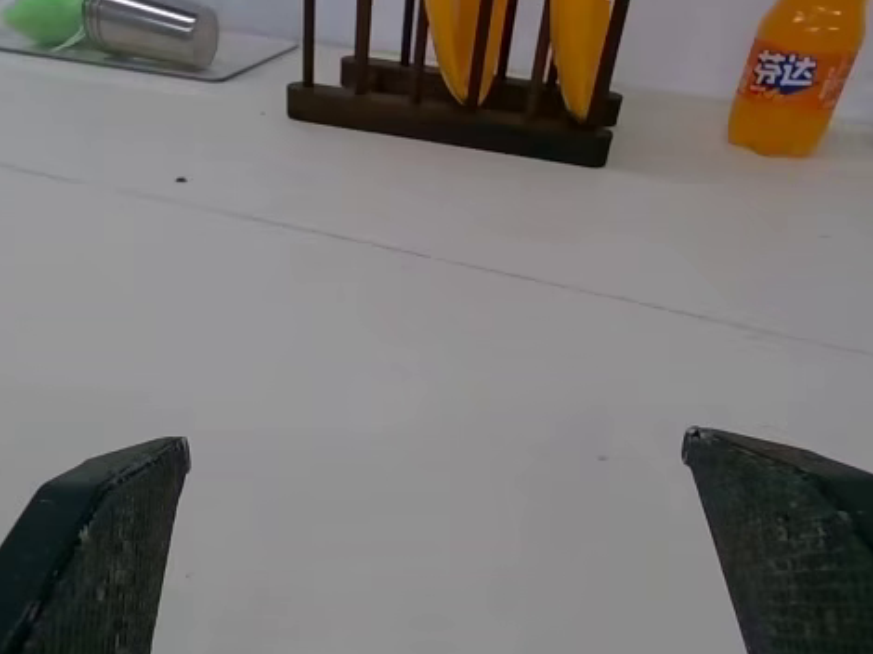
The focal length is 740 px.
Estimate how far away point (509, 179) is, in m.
0.410
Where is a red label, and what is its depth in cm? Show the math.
Pixel: (777, 75)
Opposite edges: (746, 68), (843, 82)
Apparent span = √((843 − 746)² + (82 − 68)²) = 98 px
Physical span ≈ 5.5 cm
Depth = focal length × physical span / apparent span = 740 × 5.5 / 98 = 41.5 cm
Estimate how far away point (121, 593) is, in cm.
7.8
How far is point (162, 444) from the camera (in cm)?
9.9
